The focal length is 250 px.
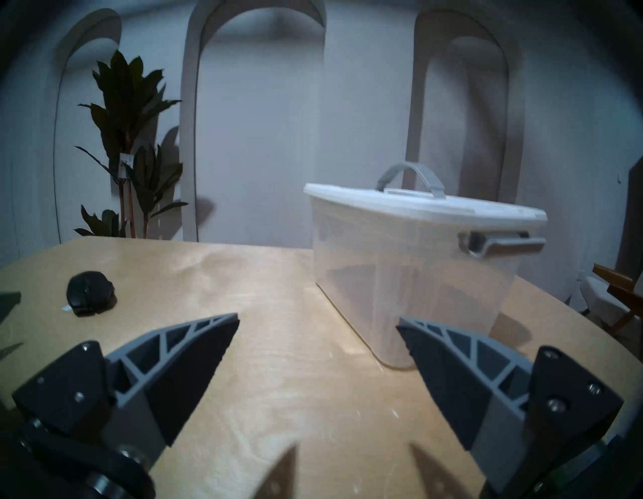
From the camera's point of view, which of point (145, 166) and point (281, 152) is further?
point (281, 152)

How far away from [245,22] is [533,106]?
188.8cm

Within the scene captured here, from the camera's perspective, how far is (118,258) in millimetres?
487

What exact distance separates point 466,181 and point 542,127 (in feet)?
2.05

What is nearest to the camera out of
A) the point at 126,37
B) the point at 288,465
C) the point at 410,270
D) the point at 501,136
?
the point at 288,465

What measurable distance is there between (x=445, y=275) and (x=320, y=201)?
8.36 inches

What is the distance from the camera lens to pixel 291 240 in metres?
1.65

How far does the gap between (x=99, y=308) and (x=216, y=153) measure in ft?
4.74

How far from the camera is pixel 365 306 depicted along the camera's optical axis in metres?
0.27

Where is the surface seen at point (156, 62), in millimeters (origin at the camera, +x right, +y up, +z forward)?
(-928, 1070, 1163)

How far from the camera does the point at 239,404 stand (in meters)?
0.19

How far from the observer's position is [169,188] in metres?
1.35

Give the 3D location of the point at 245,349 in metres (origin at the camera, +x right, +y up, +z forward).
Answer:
(-0.079, -0.111, 0.261)

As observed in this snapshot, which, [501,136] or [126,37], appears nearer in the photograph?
[126,37]

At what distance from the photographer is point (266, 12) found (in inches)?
49.85

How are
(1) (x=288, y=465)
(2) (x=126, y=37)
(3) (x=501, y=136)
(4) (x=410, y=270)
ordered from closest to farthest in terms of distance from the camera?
(1) (x=288, y=465) → (4) (x=410, y=270) → (2) (x=126, y=37) → (3) (x=501, y=136)

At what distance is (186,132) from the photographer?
4.452 feet

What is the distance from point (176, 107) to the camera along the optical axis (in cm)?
124.1

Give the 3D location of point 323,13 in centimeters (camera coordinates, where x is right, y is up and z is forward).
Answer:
(3.2, 134.8, 119.1)

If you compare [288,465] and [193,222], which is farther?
[193,222]

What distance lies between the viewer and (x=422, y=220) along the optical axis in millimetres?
180

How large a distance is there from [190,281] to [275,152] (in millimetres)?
1265

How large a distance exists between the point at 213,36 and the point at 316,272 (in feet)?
5.75
